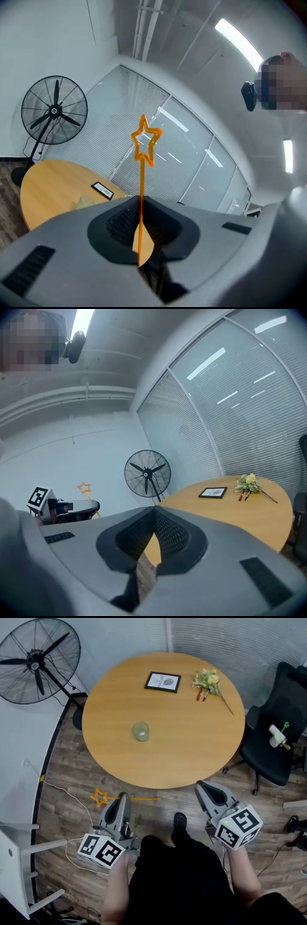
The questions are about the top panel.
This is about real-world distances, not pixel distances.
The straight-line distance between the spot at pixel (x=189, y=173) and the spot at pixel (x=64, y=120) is 184.1 cm.
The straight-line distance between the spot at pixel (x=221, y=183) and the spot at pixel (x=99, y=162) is 213.9 cm.
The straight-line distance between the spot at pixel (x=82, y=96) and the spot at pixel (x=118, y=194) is 115.3 cm.
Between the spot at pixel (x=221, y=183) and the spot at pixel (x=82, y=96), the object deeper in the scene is the spot at pixel (x=221, y=183).
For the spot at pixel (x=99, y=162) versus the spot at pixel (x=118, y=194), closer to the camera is the spot at pixel (x=118, y=194).
